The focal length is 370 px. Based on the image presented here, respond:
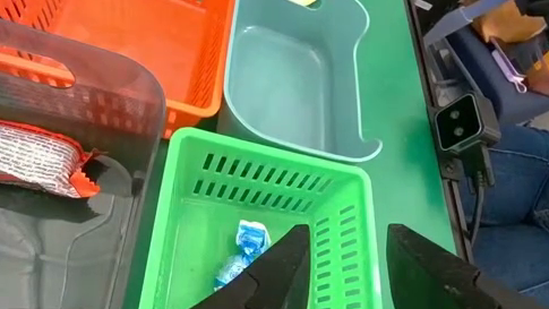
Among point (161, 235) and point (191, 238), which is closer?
point (161, 235)

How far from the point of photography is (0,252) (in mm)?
181

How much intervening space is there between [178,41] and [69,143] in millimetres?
117

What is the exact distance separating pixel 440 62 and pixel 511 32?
21.2 cm

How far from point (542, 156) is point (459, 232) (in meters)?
0.403

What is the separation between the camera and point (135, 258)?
0.199m

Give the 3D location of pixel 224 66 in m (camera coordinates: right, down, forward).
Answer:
(-0.027, -0.049, 0.211)

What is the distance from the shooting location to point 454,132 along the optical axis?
0.315 metres

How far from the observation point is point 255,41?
0.307 m

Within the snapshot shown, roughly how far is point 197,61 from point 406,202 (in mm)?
198

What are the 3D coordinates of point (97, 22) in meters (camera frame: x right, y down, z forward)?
(-0.118, -0.088, 0.260)

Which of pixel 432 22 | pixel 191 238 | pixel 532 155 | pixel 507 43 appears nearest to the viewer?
pixel 191 238

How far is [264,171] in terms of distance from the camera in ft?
0.676

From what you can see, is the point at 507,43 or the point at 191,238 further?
the point at 507,43

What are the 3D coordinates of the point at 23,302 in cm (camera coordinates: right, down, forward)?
(-11.7, 7.0, 17.5)

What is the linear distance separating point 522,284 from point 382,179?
1.047 feet

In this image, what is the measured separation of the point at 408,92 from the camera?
1.202 ft

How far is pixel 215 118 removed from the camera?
0.752 feet

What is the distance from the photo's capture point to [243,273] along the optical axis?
0.072 metres

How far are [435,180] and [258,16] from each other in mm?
209

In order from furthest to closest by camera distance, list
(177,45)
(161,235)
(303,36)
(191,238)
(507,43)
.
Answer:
(507,43) → (303,36) → (177,45) → (191,238) → (161,235)

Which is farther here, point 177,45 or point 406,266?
point 177,45

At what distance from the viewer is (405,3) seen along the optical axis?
444mm
